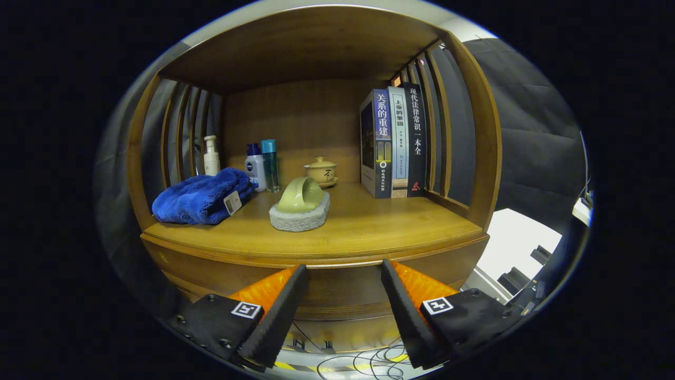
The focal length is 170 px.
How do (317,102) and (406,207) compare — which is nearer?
(406,207)

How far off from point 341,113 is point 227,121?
1.252 feet

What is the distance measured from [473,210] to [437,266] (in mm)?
106

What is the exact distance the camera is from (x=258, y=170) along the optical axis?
1.320 feet

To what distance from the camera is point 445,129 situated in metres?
0.230

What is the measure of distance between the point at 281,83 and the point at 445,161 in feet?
1.711

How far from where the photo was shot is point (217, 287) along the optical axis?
0.154m

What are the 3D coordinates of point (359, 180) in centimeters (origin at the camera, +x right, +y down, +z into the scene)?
(5.2, -5.5, 51.5)

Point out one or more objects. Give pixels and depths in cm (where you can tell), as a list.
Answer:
- wooden countertop (369, 227): 21.8 cm
- teal-capped clear bottle (270, 164)
- grey sponge block (300, 208): 21.5 cm
- yellowish lidded tea bowl (321, 171): 40.7 cm
- rumpled blue towel (203, 198): 19.4 cm
- white pump bottle (211, 156): 35.2 cm

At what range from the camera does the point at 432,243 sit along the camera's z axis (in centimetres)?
16.9

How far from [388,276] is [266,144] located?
15.85 inches

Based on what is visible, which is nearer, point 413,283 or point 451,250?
point 413,283

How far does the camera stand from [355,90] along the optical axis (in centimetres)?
43.1

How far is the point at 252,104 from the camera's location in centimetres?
41.7

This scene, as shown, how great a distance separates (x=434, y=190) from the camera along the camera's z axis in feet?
0.993

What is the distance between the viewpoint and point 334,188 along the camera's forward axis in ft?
1.415

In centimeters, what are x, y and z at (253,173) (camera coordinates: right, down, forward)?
(-23.1, -6.8, 40.5)

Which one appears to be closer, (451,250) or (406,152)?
(451,250)
